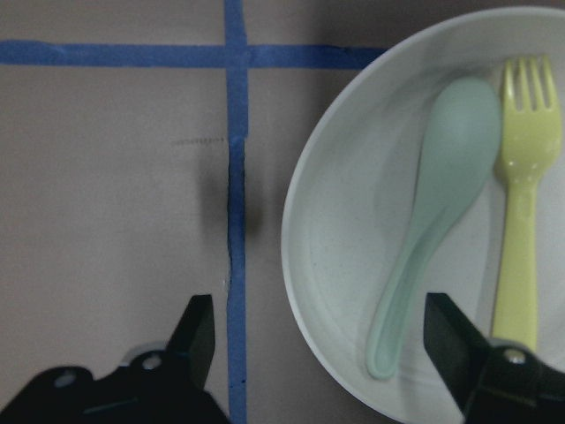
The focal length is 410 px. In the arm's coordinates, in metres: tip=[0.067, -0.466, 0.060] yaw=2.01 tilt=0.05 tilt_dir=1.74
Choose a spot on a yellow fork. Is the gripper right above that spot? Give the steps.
Yellow fork: pixel (531, 147)
Going straight down, the gripper lands at: (310, 265)
Error right in the picture ≈ 0.100 m
Error up in the picture ≈ 0.058 m
Picture right, in the arm's axes = (cos(yaw), sin(yaw)) = (cos(2.01), sin(2.01)) = (-0.425, 0.905)
Picture up, in the arm's axes = (-sin(yaw), cos(yaw)) = (-0.905, -0.425)
Move = error right · picture right + error up · picture up = 0.100 · (-0.425, 0.905) + 0.058 · (-0.905, -0.425) = (-0.095, 0.066) m
Goal = tip + move = (0.067, -0.466) + (-0.095, 0.066) = (-0.028, -0.400) m
Length of the move = √((-0.095)² + 0.066²) = 0.116 m
Lined up (within 0.02 m)? 0.116 ≥ 0.02, so no
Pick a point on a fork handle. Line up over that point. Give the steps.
Fork handle: pixel (515, 321)
Going straight down, the gripper lands at: (310, 265)
Error right in the picture ≈ 0.103 m
Error up in the picture ≈ -0.030 m
Picture right, in the arm's axes = (cos(yaw), sin(yaw)) = (cos(2.01), sin(2.01)) = (-0.425, 0.905)
Picture up, in the arm's axes = (-sin(yaw), cos(yaw)) = (-0.905, -0.425)
Move = error right · picture right + error up · picture up = 0.103 · (-0.425, 0.905) + (-0.030) · (-0.905, -0.425) = (-0.017, 0.106) m
Goal = tip + move = (0.067, -0.466) + (-0.017, 0.106) = (0.050, -0.360) m
Length of the move = √((-0.017)² + 0.106²) = 0.107 m
Lined up before moving (within 0.02 m)? 0.107 ≥ 0.02, so no
